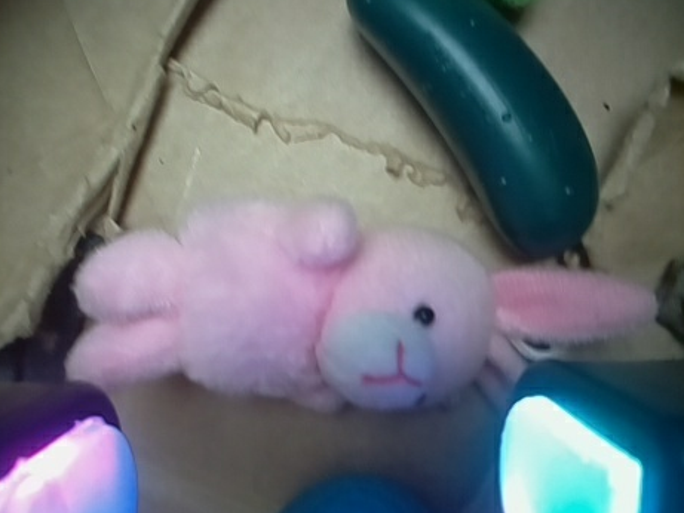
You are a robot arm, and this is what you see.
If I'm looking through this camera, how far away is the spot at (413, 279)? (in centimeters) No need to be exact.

9 centimeters.

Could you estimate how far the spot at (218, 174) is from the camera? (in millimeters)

117 millimeters.

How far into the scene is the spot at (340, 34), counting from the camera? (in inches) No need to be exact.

5 inches.

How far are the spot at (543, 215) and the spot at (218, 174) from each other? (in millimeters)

73 millimeters.

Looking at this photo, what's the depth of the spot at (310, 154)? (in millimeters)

117 millimeters.

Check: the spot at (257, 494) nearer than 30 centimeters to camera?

Yes.

